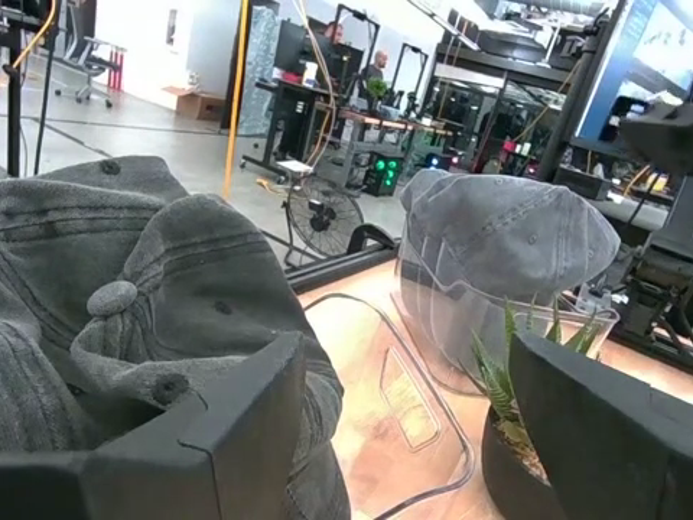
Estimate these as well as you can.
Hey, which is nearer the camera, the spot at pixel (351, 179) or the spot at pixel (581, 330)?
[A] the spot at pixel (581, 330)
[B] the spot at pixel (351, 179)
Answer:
[A]
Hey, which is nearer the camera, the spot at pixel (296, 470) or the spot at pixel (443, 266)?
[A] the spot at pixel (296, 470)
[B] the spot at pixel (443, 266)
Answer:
[A]
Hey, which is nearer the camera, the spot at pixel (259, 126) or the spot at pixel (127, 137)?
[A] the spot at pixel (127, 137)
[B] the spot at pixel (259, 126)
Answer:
[A]
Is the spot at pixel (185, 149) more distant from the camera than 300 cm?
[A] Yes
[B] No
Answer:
[A]
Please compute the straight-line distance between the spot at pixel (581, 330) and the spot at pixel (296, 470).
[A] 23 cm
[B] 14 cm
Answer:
[A]
